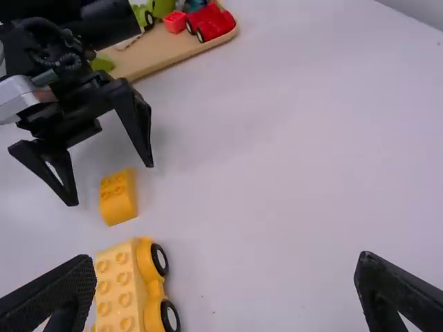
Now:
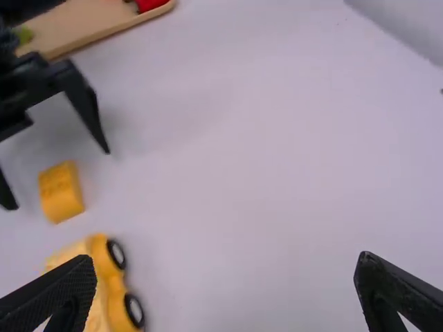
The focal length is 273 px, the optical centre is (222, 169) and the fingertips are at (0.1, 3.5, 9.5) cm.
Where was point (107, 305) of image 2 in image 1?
[143, 308]
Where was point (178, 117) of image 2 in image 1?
[229, 133]
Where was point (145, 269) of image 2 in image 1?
[186, 278]
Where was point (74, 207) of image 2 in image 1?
[127, 211]
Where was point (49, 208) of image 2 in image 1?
[105, 210]
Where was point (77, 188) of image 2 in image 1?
[133, 194]
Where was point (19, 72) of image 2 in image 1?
[84, 89]
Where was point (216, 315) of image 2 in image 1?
out of view
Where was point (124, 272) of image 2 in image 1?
[165, 278]
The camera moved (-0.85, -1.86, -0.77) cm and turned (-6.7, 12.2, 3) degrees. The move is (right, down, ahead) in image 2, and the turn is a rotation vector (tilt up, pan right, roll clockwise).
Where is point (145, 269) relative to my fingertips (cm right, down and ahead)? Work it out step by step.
In image 1: (186, 278)
Lens distortion: small
With the camera's turn undone = (186, 278) rotated by (6.7, -12.2, -3) degrees = (132, 250)
Disparity in y = 250 - 269 = -19 px
Pixels from centre = 250 - 169 = 81 px
Depth = (focal length * move down - pixels from centre * move ahead) / disparity = (273 * (-1.86) - 81 * (-0.77)) / (-19) = (-507.78 - (-62.37)) / (-19) = -445.41 / (-19) = 23.4 cm
Right of the camera = (x - centre x) * depth / focal length = (145 - 222) * 23.4 / 273 = -6.6 cm
Down from the camera = (y - centre y) * depth / focal length = (269 - 169) * 23.4 / 273 = 8.6 cm
From the fingertips = (right, down, depth) - fingertips = (-6.6, 8.6, 23.4) - (0.1, 3.5, 9.5) = (-6.7, 5.1, 13.9) cm
Between the fingers? no
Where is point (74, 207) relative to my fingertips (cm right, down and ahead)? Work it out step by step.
In image 1: (127, 211)
Lens distortion: small
With the camera's turn undone = (127, 211) rotated by (6.7, -12.2, -3) degrees = (59, 188)
Disparity in y = 188 - 207 = -19 px
Pixels from centre = 188 - 169 = 19 px
Depth = (focal length * move down - pixels from centre * move ahead) / disparity = (273 * (-1.86) - 19 * (-0.77)) / (-19) = (-507.78 - (-14.63)) / (-19) = -493.15 / (-19) = 26.0 cm
Right of the camera: about -14.3 cm
Down from the camera: about 3.6 cm
From the fingertips = (right, down, depth) - fingertips = (-14.3, 3.6, 26.0) - (0.1, 3.5, 9.5) = (-14.4, 0.1, 16.5) cm
Between the fingers? no
